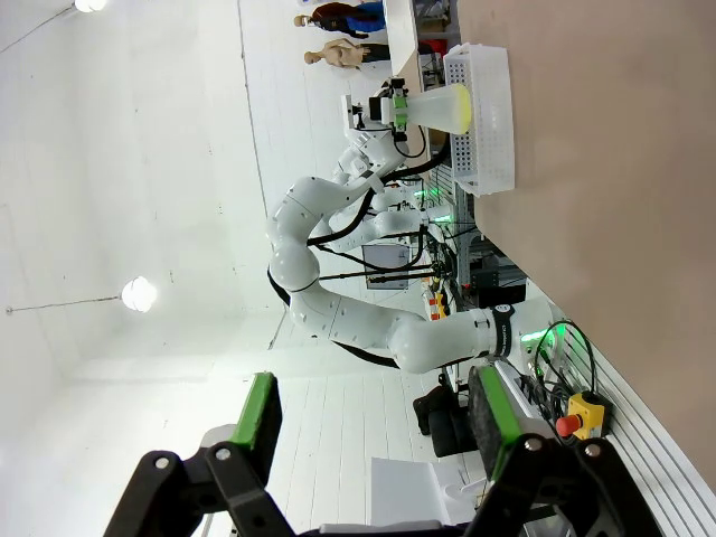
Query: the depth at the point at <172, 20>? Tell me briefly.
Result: Relative to the camera, the point at <172, 20> sits at a depth of 3.413m.
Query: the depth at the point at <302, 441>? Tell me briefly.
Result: Relative to the camera, the point at <302, 441> sits at a depth of 2.922m.
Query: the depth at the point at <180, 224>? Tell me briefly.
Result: Relative to the camera, the point at <180, 224> sits at a depth of 4.226m.
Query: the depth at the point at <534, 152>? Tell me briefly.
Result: Relative to the camera, the point at <534, 152> sits at a depth of 0.602m.
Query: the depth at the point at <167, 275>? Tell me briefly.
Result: Relative to the camera, the point at <167, 275> sits at a depth of 4.390m.
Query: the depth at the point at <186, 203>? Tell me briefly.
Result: Relative to the camera, the point at <186, 203> sits at a depth of 4.155m.
